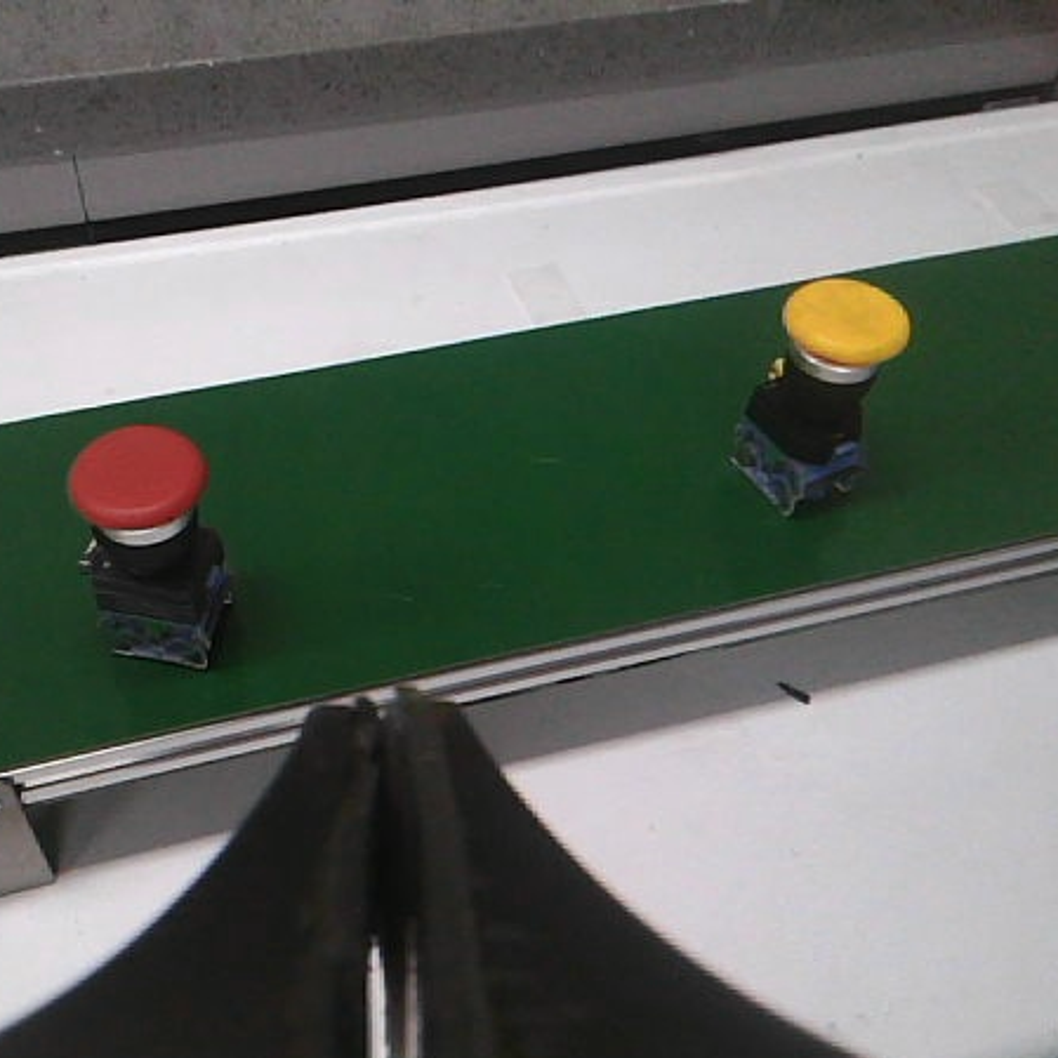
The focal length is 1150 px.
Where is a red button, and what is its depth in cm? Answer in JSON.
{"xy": [140, 472], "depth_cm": 31.4}
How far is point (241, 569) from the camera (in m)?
0.391
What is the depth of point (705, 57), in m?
0.624
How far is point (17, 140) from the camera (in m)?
0.568
